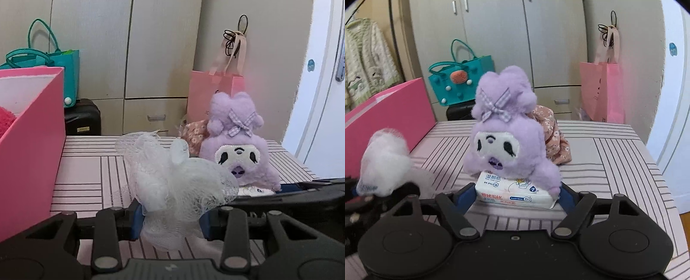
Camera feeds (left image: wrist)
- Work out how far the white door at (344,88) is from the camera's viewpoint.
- about 58.6 cm
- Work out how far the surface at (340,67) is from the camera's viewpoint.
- about 53.2 cm
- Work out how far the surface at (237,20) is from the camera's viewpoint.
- about 77.5 cm
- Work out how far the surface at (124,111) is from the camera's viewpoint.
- about 107.0 cm
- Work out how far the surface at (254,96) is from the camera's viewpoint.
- about 72.0 cm
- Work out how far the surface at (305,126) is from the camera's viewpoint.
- about 60.6 cm
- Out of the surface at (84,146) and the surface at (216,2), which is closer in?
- the surface at (84,146)
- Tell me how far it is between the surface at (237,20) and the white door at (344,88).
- about 49.1 cm
